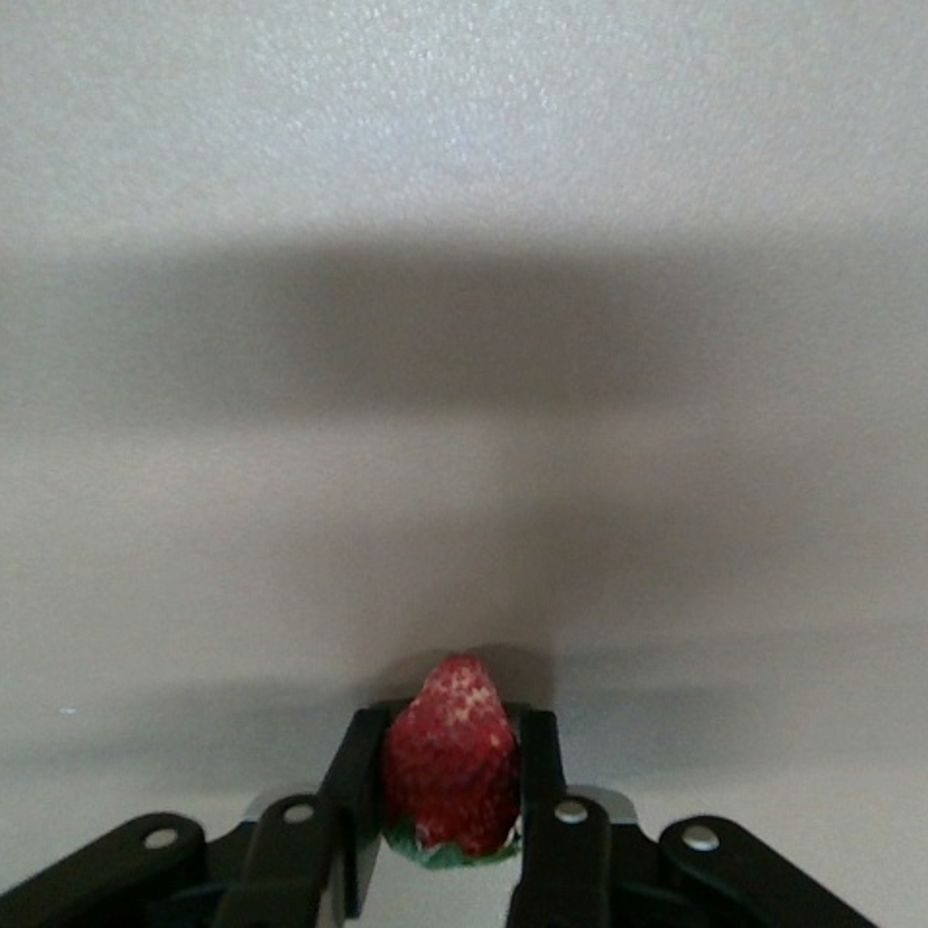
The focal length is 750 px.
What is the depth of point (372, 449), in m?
0.134
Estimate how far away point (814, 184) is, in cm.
12.0
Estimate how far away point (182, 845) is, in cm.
10.7
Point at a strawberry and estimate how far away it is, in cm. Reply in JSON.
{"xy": [451, 751], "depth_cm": 13.1}
